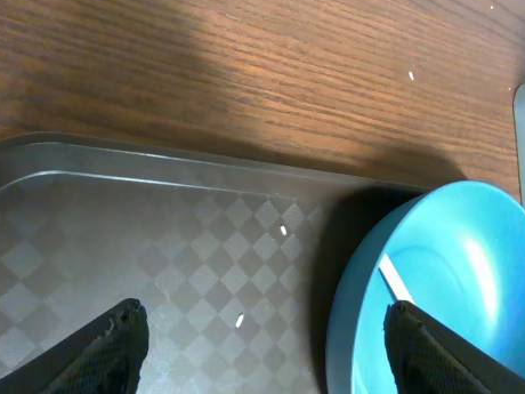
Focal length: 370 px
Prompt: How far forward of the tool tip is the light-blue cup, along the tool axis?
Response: Roughly 159 millimeters.

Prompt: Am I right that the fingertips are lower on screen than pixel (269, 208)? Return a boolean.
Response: True.

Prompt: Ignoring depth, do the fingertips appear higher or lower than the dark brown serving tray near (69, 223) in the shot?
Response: In the shot, the fingertips appear lower than the dark brown serving tray near (69, 223).

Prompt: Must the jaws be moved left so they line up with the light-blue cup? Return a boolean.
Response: False

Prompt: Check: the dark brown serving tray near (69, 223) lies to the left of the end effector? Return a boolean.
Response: True

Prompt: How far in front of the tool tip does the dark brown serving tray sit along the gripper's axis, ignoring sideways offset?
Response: The dark brown serving tray is 71 millimeters ahead.

